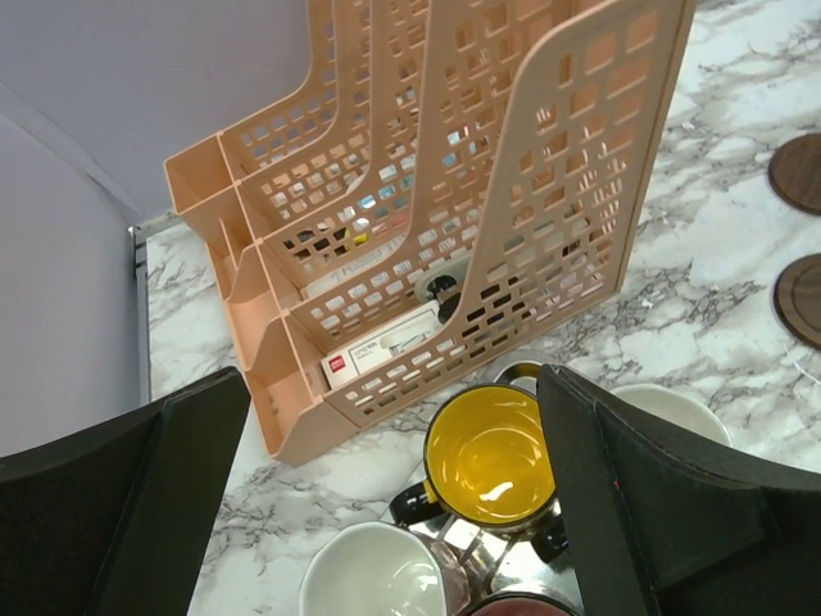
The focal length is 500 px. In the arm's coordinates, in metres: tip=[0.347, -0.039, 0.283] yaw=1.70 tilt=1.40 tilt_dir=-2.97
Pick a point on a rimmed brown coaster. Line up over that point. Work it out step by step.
Rimmed brown coaster: at (797, 298)
Going straight down, the gripper lands at: (485, 510)
Gap right in the picture: about 0.255 m
Gap up in the picture: about 0.144 m
Picture right, in the arm's axes = (cos(yaw), sin(yaw)) = (cos(1.70), sin(1.70)) = (-0.129, 0.992)
Picture up, in the arm's axes = (-sin(yaw), cos(yaw)) = (-0.992, -0.129)
Move = gap right * picture right + gap up * picture up = 0.255 * (-0.129, 0.992) + 0.144 * (-0.992, -0.129) = (-0.176, 0.234) m
Target = tip + move = (0.347, -0.039) + (-0.176, 0.234) = (0.171, 0.195) m
Length of the move = sqrt((-0.176)^2 + 0.234^2) = 0.293 m
Lined up to begin with (within 0.02 m)? 0.293 >= 0.02, so no
